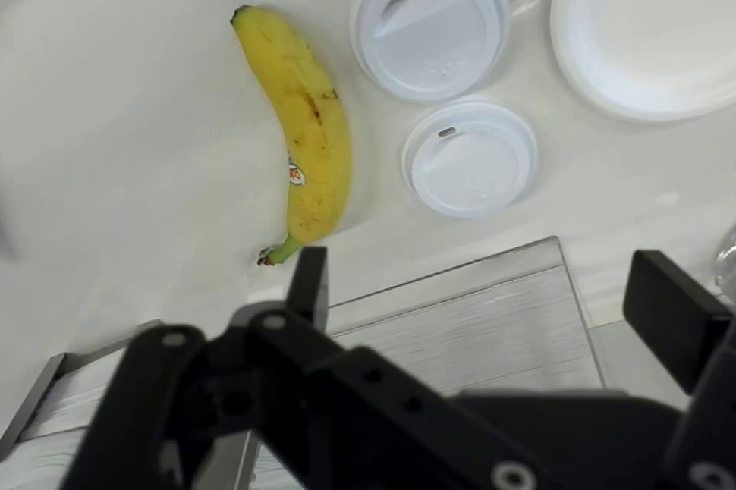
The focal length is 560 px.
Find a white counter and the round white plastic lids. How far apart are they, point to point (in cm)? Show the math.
White counter: at (139, 111), depth ≈ 35.9 cm
Round white plastic lids: at (429, 31), depth ≈ 30.6 cm
Offset across the image ≈ 18.4 cm
Depth offset = 35.9 - 30.6 = 5.3 cm
Straight-line distance = sqrt(offset across the image^2 + depth offset^2) = sqrt(18.4^2 + 5.3^2) = 19.1 cm
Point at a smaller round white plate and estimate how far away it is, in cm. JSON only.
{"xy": [697, 19], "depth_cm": 30.5}
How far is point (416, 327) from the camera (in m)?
0.416
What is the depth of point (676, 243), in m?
0.402
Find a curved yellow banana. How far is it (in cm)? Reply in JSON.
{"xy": [314, 126], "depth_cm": 33.0}
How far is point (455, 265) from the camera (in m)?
0.428
